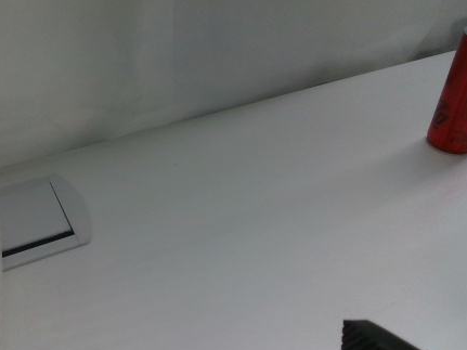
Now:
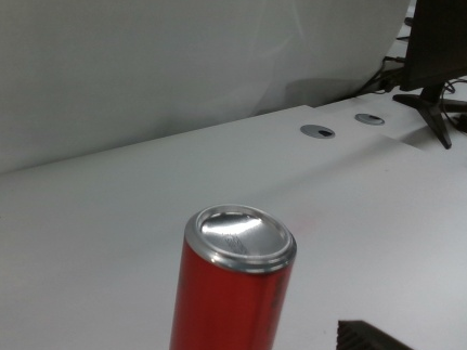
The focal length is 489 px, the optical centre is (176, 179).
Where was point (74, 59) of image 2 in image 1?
[239, 16]
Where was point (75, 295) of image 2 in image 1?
[245, 236]
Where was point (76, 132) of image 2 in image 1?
[236, 84]
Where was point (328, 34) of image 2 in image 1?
out of view
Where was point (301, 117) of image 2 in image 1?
out of view
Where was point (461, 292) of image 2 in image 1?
out of view
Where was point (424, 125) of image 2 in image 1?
out of view
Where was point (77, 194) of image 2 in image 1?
[240, 145]
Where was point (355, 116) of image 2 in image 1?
out of view
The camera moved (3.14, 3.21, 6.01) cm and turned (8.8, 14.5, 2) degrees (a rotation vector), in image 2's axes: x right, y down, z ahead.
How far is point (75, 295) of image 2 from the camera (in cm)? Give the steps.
Same point in image 1: (245, 236)
Lens distortion: small
Without the rotation = (245, 236) rotated by (-8.8, -14.5, -2) degrees = (124, 314)
Shift in x = 124 - 75 = 49 px
Pixels from centre = 124 - 176 = -52 px
Depth = (focal length * move right - pixels from centre * move ahead) / shift = (489 * 3.14 - (-52) * 6.01) / 49 = (1535.46 - (-312.52)) / 49 = 1847.98 / 49 = 37.7 cm
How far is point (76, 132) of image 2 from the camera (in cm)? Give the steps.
Same point in image 1: (236, 84)
Lens distortion: small
Without the rotation = (236, 84) rotated by (-8.8, -14.5, -2) degrees = (109, 161)
Shift in x = 109 - 76 = 33 px
Pixels from centre = 109 - 176 = -67 px
Depth = (focal length * move right - pixels from centre * move ahead) / shift = (489 * 3.14 - (-67) * 6.01) / 33 = (1535.46 - (-402.67)) / 33 = 1938.13 / 33 = 58.7 cm
